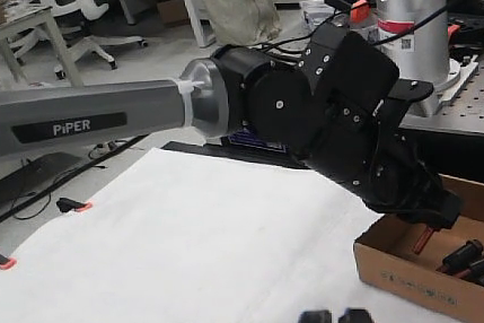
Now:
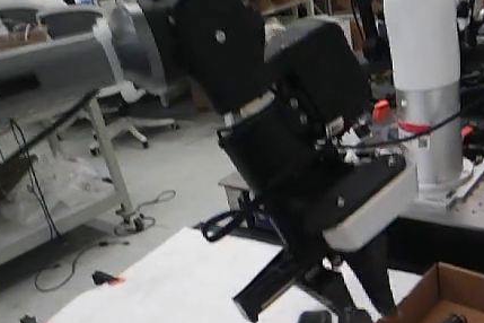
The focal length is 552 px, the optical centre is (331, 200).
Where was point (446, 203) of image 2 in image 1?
[432, 108]
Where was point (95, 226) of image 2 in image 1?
[68, 151]
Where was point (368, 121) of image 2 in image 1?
[345, 23]
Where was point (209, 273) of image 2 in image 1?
[182, 194]
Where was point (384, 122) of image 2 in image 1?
[362, 23]
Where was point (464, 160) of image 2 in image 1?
[450, 61]
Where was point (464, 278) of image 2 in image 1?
[453, 185]
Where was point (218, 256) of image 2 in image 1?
[191, 177]
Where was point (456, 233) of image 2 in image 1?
[443, 138]
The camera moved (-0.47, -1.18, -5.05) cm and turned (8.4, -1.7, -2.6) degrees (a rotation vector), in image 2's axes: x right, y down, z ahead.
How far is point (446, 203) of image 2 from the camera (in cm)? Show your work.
In image 1: (432, 108)
Lens distortion: small
Corrected for the turn = (432, 108) rotated by (-8.4, 1.7, 2.6) degrees = (450, 194)
Disparity in y = 194 - 203 = -9 px, too small to triangulate
Estimated depth ≈ 78.4 cm
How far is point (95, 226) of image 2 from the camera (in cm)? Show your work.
In image 1: (68, 151)
Lens distortion: small
Corrected for the turn = (68, 151) rotated by (-8.4, 1.7, 2.6) degrees = (89, 221)
Disparity in x = 89 - 95 = -6 px, too small to triangulate
Estimated depth ≈ 284.8 cm
